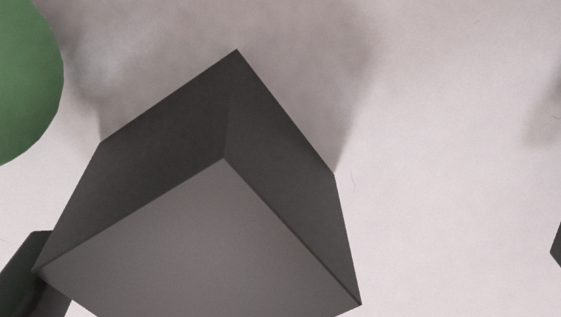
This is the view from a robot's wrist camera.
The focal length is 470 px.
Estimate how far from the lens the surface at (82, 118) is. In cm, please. 12.3cm.
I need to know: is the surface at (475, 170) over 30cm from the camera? No.
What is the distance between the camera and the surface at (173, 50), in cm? 11.3cm.
